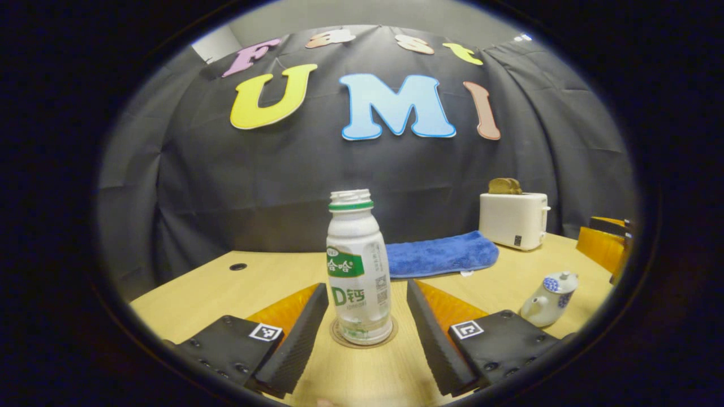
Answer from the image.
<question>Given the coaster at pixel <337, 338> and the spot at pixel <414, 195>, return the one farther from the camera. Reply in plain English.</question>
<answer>Of the coaster at pixel <337, 338> and the spot at pixel <414, 195>, the one sitting further away is the spot at pixel <414, 195>.</answer>
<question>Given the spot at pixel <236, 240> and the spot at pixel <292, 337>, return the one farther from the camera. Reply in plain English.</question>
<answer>Of the spot at pixel <236, 240> and the spot at pixel <292, 337>, the one sitting further away is the spot at pixel <236, 240>.</answer>
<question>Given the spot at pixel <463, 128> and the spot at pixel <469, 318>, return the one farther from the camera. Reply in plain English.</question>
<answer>Of the spot at pixel <463, 128> and the spot at pixel <469, 318>, the one sitting further away is the spot at pixel <463, 128>.</answer>
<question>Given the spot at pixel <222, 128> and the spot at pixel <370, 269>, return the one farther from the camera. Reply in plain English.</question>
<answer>Of the spot at pixel <222, 128> and the spot at pixel <370, 269>, the one sitting further away is the spot at pixel <222, 128>.</answer>
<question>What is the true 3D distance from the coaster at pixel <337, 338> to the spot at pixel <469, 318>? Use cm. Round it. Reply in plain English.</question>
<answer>Measured in 3D, the distance from the coaster at pixel <337, 338> to the spot at pixel <469, 318> is 19 cm.</answer>
